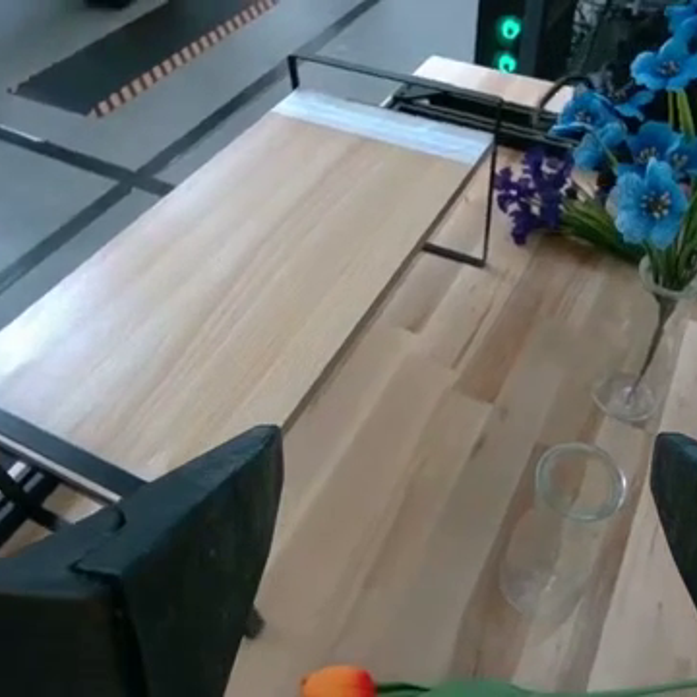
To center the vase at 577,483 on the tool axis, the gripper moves 2.9 in right and 4.9 in down.
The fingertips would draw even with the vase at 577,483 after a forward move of 7.8 in.
